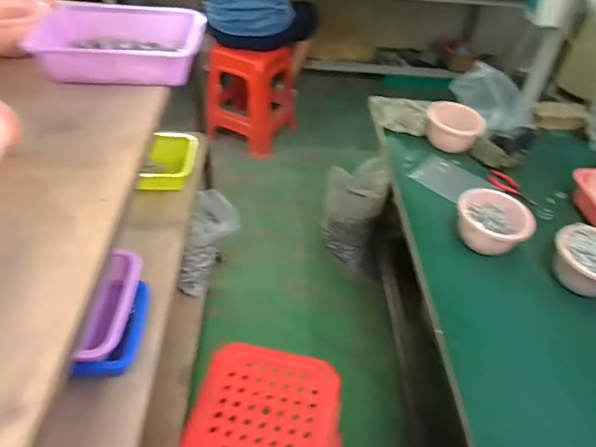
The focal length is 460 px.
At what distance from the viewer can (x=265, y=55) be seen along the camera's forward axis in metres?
1.97

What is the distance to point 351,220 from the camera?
168.8cm

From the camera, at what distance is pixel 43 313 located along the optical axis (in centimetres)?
52.9

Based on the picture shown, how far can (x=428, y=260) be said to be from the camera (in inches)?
43.90

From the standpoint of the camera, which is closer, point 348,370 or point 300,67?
point 348,370

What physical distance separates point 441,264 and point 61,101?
0.86 metres

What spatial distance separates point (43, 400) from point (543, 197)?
3.665ft

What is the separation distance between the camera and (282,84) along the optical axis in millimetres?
2157

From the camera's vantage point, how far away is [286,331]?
5.398 feet

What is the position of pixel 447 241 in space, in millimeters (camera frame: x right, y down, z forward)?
(351, 42, 1077)

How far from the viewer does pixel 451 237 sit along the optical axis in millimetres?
1070

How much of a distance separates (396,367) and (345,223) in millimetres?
531

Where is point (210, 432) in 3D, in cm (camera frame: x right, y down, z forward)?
(-16.8, 40.5, 90.0)

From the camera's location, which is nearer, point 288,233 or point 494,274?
point 494,274

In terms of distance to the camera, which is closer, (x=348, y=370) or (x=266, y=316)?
(x=348, y=370)

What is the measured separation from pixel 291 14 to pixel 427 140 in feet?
3.71

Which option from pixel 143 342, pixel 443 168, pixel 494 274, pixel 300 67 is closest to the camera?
pixel 143 342

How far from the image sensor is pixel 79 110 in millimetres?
811

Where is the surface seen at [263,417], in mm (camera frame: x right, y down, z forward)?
(-68, 387, 927)

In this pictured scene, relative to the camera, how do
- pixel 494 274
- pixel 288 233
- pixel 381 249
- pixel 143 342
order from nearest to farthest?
1. pixel 143 342
2. pixel 494 274
3. pixel 381 249
4. pixel 288 233

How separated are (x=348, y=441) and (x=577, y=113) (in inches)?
46.45

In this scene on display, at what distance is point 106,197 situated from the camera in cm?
66.2

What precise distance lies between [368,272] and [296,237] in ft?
1.00
